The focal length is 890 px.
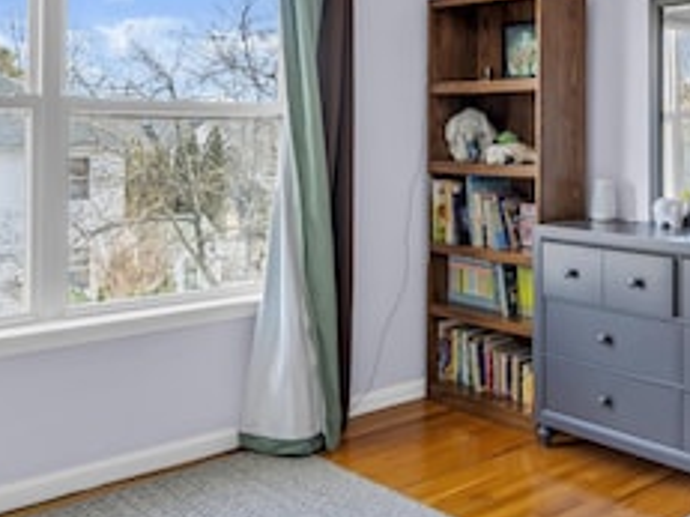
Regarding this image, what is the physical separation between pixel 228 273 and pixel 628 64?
1.83 metres

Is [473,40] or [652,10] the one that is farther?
[473,40]

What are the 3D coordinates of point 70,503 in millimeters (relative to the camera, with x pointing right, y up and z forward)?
(-849, -779, 3389)

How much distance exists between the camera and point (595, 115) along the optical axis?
366 centimetres

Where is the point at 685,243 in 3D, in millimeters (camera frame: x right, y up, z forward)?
(1152, 42, 2886)

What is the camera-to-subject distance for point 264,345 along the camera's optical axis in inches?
146

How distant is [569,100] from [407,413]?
1.55 meters

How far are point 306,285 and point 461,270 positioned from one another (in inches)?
30.2

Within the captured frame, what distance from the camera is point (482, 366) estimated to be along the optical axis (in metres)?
3.99

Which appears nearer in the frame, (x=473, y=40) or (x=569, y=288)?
(x=569, y=288)

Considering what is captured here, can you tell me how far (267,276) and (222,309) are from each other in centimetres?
20

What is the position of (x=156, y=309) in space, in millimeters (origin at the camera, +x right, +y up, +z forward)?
(-648, -164, 3609)

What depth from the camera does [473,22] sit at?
408 cm

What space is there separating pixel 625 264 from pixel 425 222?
4.15ft

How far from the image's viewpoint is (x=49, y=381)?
11.2 ft

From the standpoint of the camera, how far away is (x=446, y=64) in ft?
13.3

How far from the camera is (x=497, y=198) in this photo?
3.91m

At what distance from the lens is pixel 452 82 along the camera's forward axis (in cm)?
403

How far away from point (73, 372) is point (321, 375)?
85cm

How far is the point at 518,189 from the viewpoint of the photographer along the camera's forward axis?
13.2 ft
